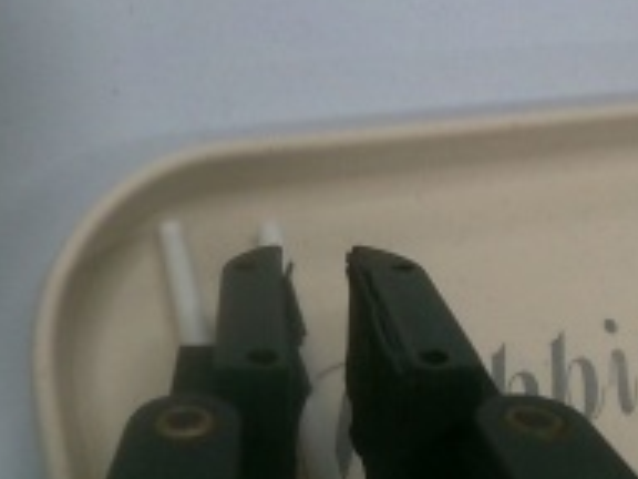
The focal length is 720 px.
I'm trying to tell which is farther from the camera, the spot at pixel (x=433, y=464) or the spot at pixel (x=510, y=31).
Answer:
spot at pixel (x=510, y=31)
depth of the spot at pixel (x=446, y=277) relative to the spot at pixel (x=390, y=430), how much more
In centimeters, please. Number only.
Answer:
5.6
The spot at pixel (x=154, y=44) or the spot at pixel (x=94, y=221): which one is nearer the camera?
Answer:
spot at pixel (x=94, y=221)
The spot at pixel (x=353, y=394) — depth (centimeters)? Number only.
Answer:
9.0
